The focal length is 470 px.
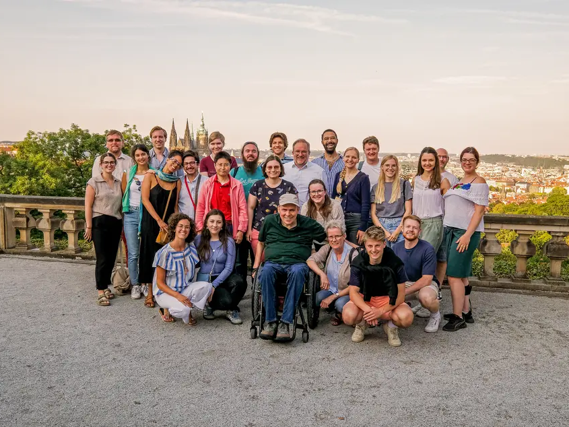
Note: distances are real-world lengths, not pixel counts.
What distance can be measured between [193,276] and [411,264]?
226 centimetres

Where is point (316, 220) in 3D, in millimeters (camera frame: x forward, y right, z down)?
(5003, 338, 75)

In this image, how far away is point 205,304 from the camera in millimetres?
4833

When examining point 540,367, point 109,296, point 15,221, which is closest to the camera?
point 540,367

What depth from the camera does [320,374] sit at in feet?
12.2

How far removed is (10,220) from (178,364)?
5.46 meters

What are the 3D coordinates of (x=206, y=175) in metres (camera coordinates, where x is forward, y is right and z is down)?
(5.82, -0.97, -0.47)

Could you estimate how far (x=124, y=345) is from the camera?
4235mm

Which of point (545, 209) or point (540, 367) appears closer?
point (540, 367)

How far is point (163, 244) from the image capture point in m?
5.49

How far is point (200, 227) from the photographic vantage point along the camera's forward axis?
5352 millimetres

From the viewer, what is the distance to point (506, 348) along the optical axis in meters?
4.29

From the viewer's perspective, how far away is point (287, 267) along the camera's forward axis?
4.61 m

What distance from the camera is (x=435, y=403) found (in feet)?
10.8

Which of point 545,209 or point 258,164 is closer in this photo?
point 258,164

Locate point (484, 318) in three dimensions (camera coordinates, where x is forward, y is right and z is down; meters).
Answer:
(5.08, 2.16, 1.14)

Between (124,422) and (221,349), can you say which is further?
(221,349)

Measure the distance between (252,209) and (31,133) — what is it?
38308mm

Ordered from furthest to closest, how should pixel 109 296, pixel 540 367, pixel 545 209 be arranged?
pixel 545 209, pixel 109 296, pixel 540 367

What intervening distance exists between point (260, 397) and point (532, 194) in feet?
89.9

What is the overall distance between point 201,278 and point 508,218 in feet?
13.1

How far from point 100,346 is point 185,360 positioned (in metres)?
0.86

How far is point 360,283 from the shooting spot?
4400 mm
